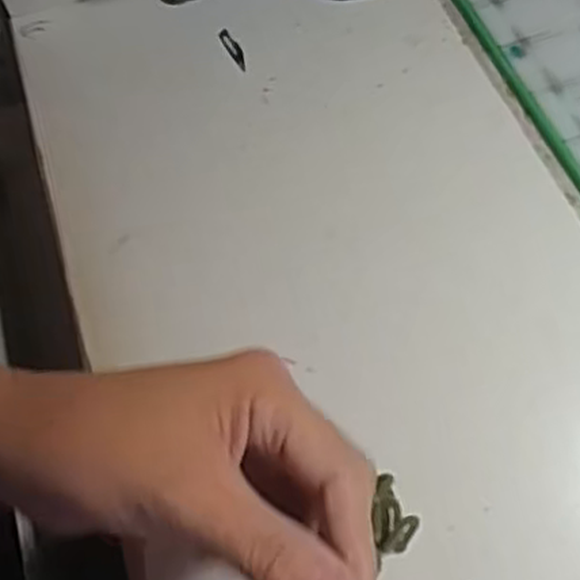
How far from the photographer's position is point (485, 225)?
28.73 inches

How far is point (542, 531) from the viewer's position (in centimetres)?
84.2

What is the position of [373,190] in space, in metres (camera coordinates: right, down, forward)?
(0.074, -0.088, 0.708)

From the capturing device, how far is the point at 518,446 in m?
0.84

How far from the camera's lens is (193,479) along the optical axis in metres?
0.26

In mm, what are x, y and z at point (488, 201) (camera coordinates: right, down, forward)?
(178, -79, 711)

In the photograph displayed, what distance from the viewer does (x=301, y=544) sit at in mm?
253

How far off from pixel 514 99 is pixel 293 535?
0.964 feet

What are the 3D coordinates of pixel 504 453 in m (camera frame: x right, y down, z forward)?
(0.222, 0.165, 0.850)

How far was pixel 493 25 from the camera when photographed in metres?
0.46

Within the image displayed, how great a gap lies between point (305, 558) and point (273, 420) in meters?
0.04

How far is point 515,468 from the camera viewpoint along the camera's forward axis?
84.9 centimetres

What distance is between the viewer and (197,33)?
50.4cm

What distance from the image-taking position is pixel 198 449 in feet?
0.85
